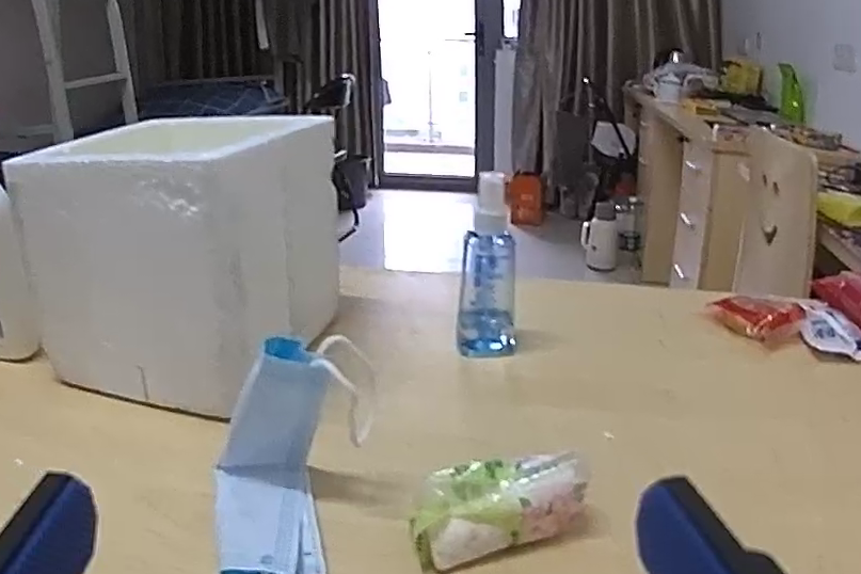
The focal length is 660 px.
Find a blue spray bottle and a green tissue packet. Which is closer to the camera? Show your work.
Blue spray bottle: at (488, 281), depth: about 43.6 cm
Green tissue packet: at (498, 507), depth: about 26.6 cm
Depths: 26.6 < 43.6
Closer to the camera: green tissue packet
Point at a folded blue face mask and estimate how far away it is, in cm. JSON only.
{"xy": [271, 467], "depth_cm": 32.7}
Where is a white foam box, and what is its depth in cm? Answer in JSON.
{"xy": [178, 254], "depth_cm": 34.6}
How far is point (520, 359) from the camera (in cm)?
44.8
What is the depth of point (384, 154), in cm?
390.9
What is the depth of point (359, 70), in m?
3.610
